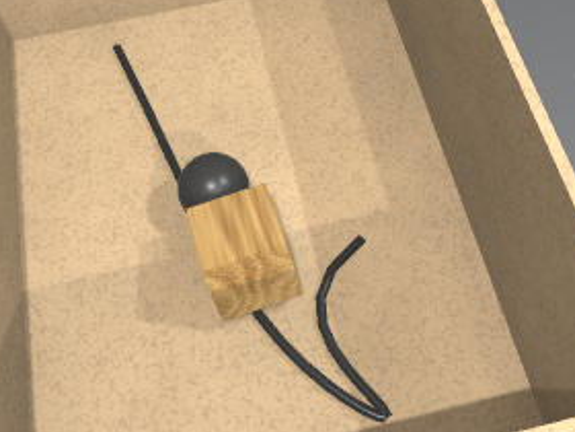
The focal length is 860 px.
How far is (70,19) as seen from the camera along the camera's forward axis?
63.7 cm

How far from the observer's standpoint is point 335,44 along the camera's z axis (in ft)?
2.065

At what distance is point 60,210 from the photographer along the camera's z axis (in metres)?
0.578

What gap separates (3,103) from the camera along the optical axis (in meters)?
0.589

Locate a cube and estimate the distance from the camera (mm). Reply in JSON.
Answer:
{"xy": [243, 252], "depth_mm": 489}

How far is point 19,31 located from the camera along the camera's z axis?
63.8cm

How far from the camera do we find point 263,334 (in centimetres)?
53.3

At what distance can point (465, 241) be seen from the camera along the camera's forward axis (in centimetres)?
55.3

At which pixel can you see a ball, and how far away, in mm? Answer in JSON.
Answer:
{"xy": [210, 180], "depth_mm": 529}

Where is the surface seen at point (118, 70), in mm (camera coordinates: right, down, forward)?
(-125, -107, 628)

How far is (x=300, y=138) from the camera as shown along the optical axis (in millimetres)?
594
